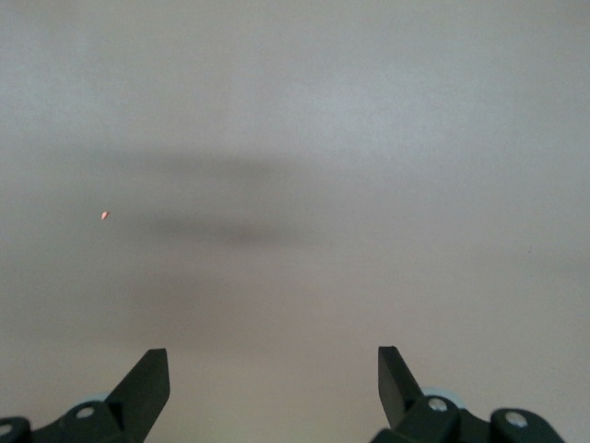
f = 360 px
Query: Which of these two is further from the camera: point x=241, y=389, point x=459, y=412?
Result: point x=241, y=389
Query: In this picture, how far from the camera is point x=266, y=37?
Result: 0.481 meters
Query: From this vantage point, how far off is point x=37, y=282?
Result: 0.580 meters
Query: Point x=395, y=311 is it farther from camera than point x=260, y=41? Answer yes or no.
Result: yes
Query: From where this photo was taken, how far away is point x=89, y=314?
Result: 0.590 meters
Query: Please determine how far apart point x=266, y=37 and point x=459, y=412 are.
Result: 0.496 meters
